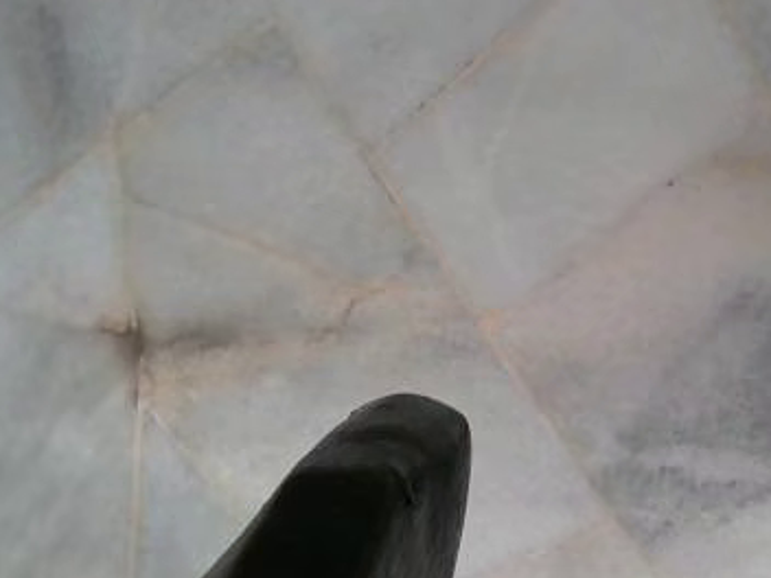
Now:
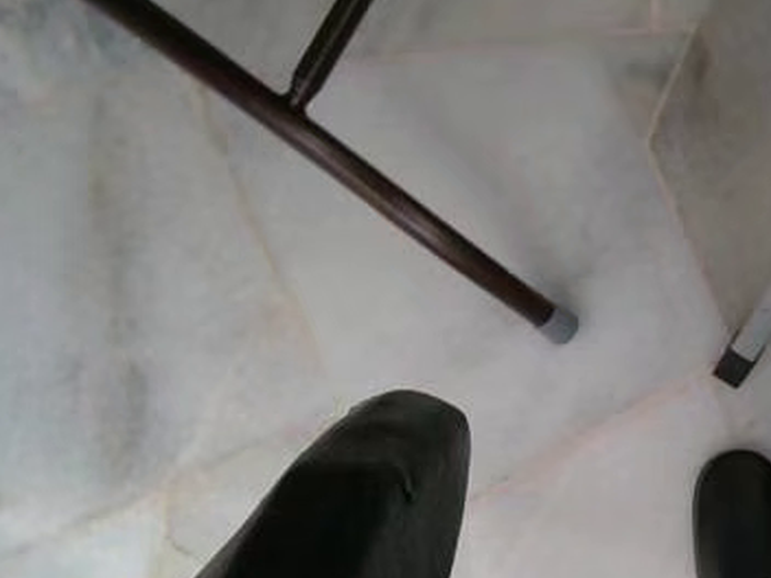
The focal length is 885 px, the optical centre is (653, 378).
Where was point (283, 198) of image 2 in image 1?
out of view
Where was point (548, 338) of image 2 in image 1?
out of view
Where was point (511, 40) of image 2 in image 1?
out of view
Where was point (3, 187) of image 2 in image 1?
out of view
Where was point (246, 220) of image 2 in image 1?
out of view
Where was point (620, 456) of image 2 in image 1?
[588, 18]
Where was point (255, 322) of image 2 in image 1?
out of view
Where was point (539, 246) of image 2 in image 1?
out of view
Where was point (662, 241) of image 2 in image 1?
out of view
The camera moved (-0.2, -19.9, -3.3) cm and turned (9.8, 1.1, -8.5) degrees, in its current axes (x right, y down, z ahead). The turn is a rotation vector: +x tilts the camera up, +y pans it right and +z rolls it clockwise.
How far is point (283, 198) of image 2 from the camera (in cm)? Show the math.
Same point in image 1: out of view, so can't triangulate
Depth ≈ 65.9 cm
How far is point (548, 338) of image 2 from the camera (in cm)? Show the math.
Same point in image 1: out of view, so can't triangulate
Depth ≈ 65.2 cm
